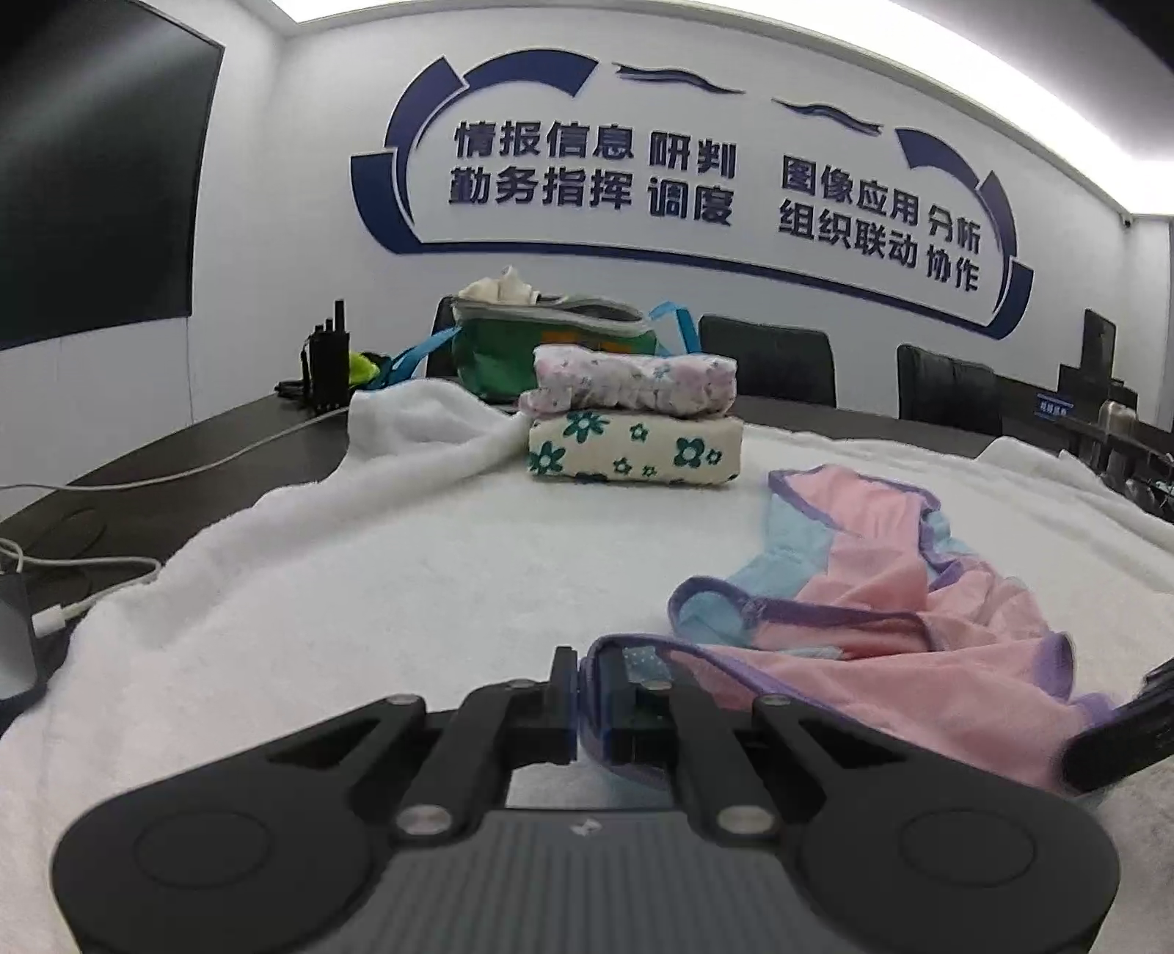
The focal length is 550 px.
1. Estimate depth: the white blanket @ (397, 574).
around 11.0 in
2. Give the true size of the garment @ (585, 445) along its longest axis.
around 6.8 in
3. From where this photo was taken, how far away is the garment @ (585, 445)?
around 16.9 in
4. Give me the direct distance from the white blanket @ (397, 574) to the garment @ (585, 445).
around 7.9 in
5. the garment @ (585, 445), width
around 2.2 in
